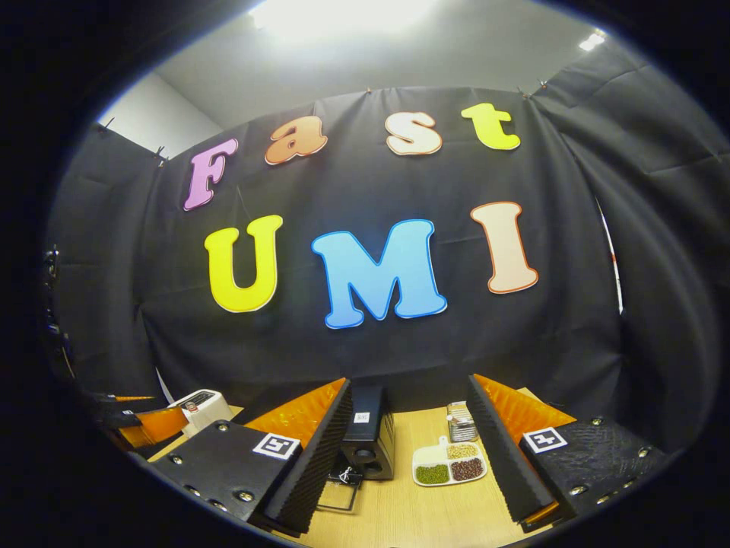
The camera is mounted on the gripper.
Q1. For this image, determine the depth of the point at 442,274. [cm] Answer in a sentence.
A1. Relative to the camera, the point at 442,274 sits at a depth of 64.5 cm.

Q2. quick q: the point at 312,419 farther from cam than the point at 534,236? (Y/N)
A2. N

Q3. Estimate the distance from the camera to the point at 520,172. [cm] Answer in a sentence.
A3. The point at 520,172 appears at a camera distance of 62.4 cm.

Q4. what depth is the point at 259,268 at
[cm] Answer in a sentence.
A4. The distance between the lens and the point at 259,268 is 70.3 cm.

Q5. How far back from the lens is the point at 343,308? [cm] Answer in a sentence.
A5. The depth at the point at 343,308 is 66.9 cm.

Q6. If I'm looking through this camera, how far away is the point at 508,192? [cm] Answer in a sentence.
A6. The distance from the camera to the point at 508,192 is 62.7 cm.

